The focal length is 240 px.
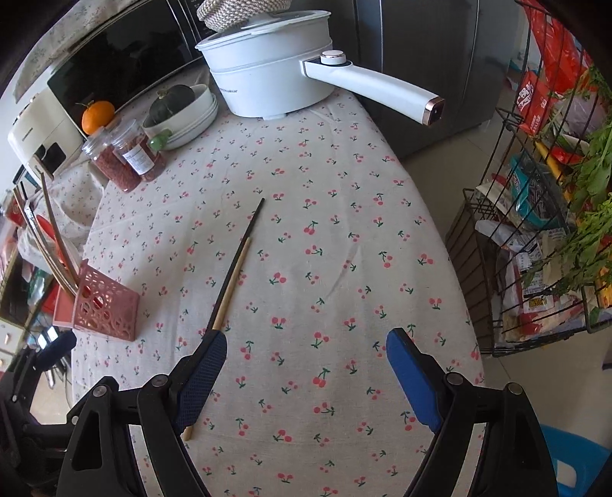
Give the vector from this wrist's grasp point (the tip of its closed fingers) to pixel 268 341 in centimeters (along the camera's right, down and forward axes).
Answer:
(-3.8, 3.1, 8.4)

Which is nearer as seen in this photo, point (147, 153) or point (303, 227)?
point (303, 227)

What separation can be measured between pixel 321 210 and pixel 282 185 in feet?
0.222

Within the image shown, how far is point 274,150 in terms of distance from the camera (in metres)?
0.318

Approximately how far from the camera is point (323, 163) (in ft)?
0.959

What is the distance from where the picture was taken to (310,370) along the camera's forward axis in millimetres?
196

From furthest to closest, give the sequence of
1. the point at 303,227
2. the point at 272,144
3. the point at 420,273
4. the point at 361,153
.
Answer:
the point at 272,144 > the point at 361,153 > the point at 303,227 > the point at 420,273

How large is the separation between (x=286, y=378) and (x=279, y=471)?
9.5 centimetres

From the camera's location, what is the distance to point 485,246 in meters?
0.312

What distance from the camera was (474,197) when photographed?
1.135 ft

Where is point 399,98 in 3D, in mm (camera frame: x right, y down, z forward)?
(102, -188, 195)

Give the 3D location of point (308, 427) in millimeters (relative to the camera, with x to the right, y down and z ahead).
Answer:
(1, 138, 172)

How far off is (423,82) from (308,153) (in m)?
0.417

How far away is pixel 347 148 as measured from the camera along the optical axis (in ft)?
0.978

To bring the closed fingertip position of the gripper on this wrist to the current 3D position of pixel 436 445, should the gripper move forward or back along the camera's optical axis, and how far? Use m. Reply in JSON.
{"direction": "back", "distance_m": 0.086}

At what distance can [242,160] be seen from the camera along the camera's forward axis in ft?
1.053

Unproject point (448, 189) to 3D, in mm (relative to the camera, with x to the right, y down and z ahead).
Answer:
(428, -243, 597)

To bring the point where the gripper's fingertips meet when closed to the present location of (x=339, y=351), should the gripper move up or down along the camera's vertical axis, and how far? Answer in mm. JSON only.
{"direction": "down", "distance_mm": 36}

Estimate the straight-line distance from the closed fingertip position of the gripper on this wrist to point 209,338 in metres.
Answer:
0.055

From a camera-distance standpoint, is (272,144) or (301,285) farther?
(272,144)

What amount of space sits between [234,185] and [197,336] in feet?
0.669

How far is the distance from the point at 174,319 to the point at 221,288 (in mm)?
72

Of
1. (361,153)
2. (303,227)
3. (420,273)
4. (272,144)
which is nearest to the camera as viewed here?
(420,273)

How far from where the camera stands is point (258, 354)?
209 mm

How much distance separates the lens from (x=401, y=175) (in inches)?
10.54

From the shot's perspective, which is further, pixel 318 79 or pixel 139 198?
pixel 139 198

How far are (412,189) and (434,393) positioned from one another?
0.830 feet
